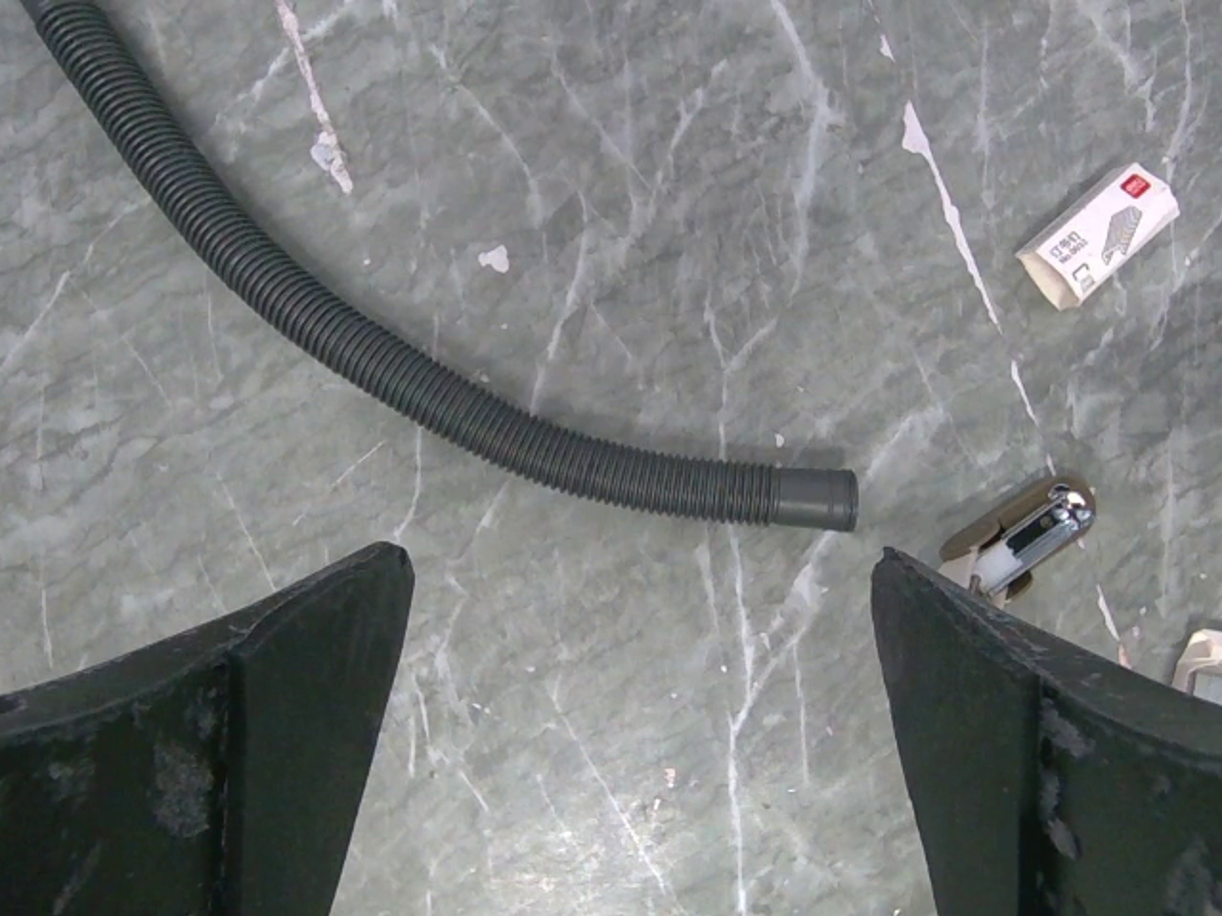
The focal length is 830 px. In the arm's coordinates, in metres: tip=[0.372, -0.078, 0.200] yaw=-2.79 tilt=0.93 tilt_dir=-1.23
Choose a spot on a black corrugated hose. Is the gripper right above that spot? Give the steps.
Black corrugated hose: pixel (725, 492)
Going straight down, the gripper lands at: (650, 525)
Offset right in the image ≈ 0.028 m
Offset up in the image ≈ 0.013 m
Image right, in the arm's axes = (cos(yaw), sin(yaw)) = (cos(-2.79), sin(-2.79)) = (-0.939, -0.344)
Image up, in the arm's axes = (-sin(yaw), cos(yaw)) = (0.344, -0.939)
Move = offset right × image right + offset up × image up = 0.028 × (-0.939, -0.344) + 0.013 × (0.344, -0.939) = (-0.022, -0.022) m
Target = tip + move = (0.372, -0.078) + (-0.022, -0.022) = (0.350, -0.100) m
Length of the move = √((-0.022)² + (-0.022)²) = 0.031 m
Lined up (within 0.02 m)? 0.031 ≥ 0.02, so no
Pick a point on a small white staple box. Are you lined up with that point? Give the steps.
Small white staple box: pixel (1127, 209)
Going straight down, the gripper lands at: (650, 525)
Offset right in the image ≈ 0.183 m
Offset up in the image ≈ 0.124 m
Image right, in the arm's axes = (cos(yaw), sin(yaw)) = (cos(-2.79), sin(-2.79)) = (-0.939, -0.344)
Image up, in the arm's axes = (-sin(yaw), cos(yaw)) = (0.344, -0.939)
Move = offset right × image right + offset up × image up = 0.183 × (-0.939, -0.344) + 0.124 × (0.344, -0.939) = (-0.129, -0.179) m
Target = tip + move = (0.372, -0.078) + (-0.129, -0.179) = (0.243, -0.257) m
Length of the move = √((-0.129)² + (-0.179)²) = 0.221 m
Lined up (within 0.02 m)? 0.221 ≥ 0.02, so no
